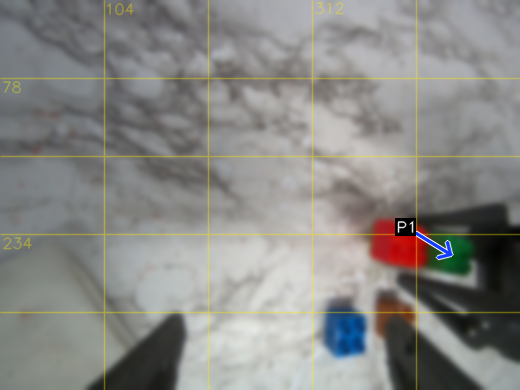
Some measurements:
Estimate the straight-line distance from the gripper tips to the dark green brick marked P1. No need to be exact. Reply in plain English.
That's about 7 in.
